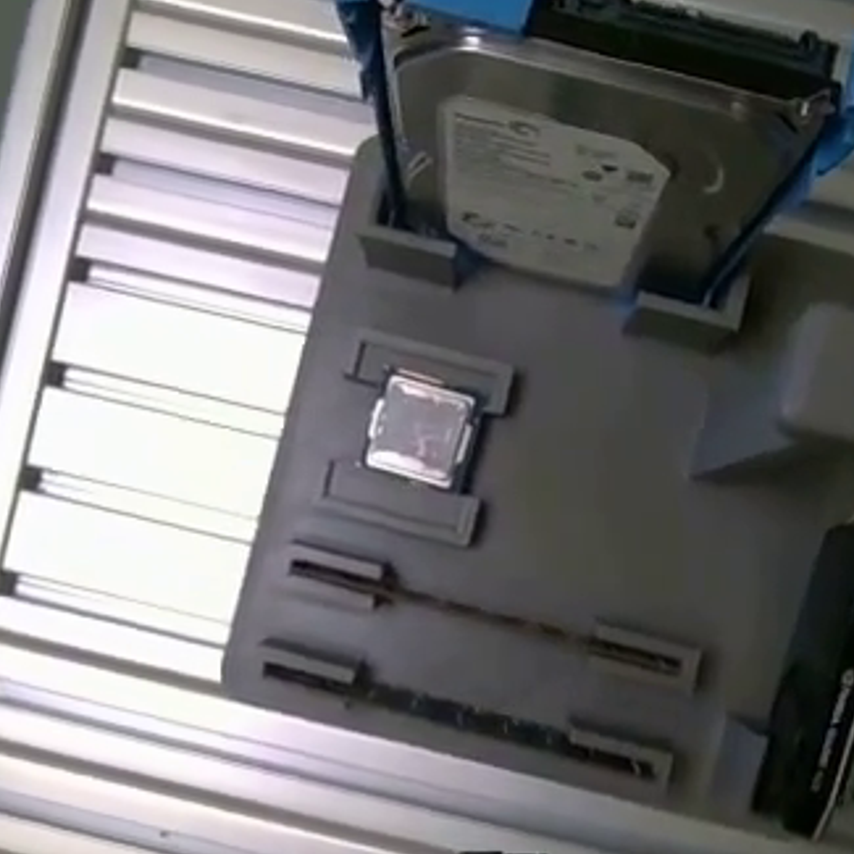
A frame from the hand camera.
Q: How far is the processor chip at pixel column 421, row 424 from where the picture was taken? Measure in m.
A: 0.355 metres
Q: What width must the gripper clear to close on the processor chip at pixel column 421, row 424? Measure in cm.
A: 3.6 centimetres
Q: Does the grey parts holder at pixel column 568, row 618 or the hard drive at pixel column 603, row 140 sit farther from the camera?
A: the grey parts holder
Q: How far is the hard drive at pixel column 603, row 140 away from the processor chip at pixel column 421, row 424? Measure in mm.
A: 127 millimetres
